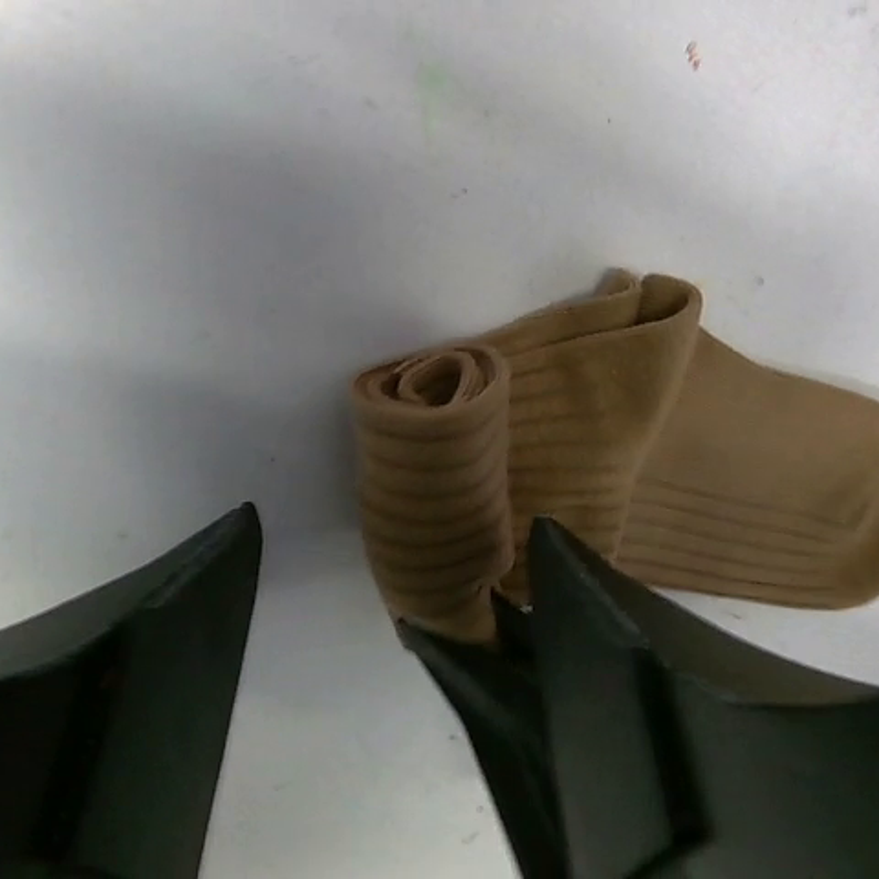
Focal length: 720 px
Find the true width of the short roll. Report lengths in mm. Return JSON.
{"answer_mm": 33}
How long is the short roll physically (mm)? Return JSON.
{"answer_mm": 64}
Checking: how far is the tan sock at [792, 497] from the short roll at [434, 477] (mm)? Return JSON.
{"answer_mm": 146}
